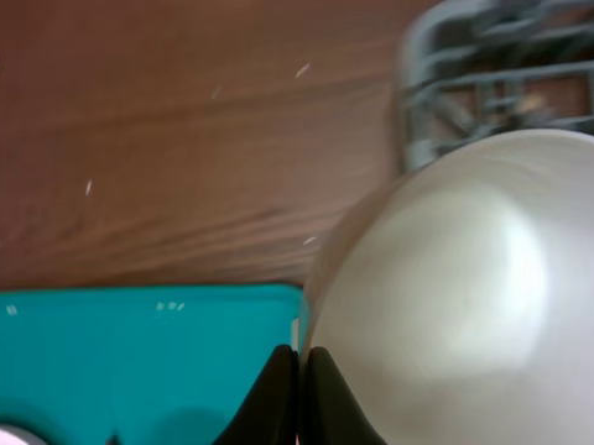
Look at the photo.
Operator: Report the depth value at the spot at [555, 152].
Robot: 108 millimeters
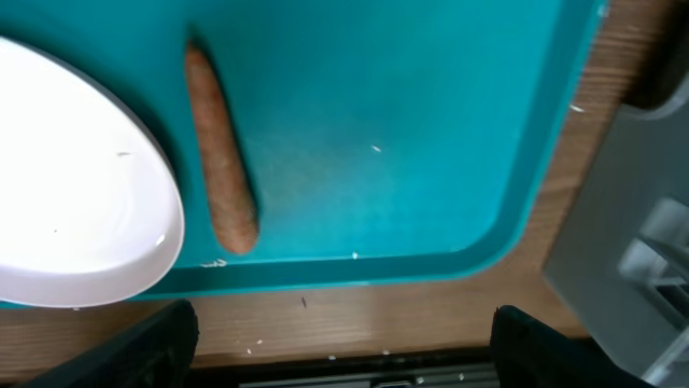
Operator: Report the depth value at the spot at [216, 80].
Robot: 182 millimeters
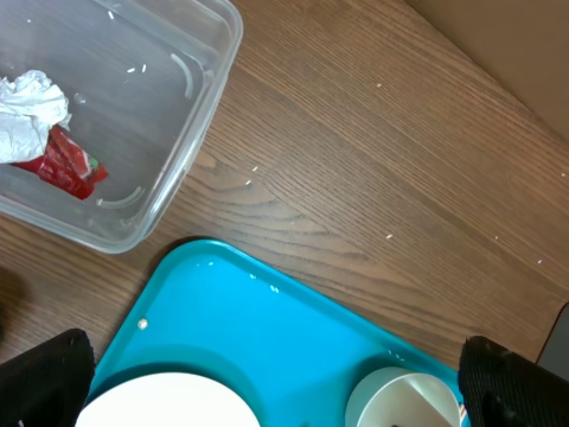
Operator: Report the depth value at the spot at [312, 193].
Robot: 389 millimeters
